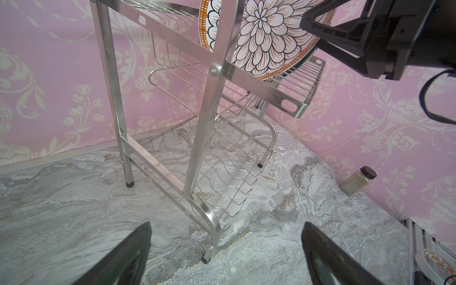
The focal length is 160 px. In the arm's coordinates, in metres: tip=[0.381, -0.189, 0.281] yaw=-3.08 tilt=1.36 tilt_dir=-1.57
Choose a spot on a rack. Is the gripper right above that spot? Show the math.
Rack: at (203, 138)
Going straight down, the gripper lands: below the picture
Error right in the picture ≈ -0.019 m
Error up in the picture ≈ 0.090 m
Picture right, in the arm's axes = (cos(yaw), sin(yaw)) = (cos(-3.08), sin(-3.08)) = (-0.998, -0.062)
Picture up, in the arm's axes = (-sin(yaw), cos(yaw)) = (0.062, -0.998)
Move = error right · picture right + error up · picture up = -0.019 · (-0.998, -0.062) + 0.090 · (0.062, -0.998) = (0.025, -0.089) m
Target = tip + move = (0.381, -0.189) + (0.025, -0.089) = (0.406, -0.278) m
Length of the move = √(0.025² + (-0.089)²) = 0.092 m
Lined up (within 0.02 m)? 0.092 ≥ 0.02, so no
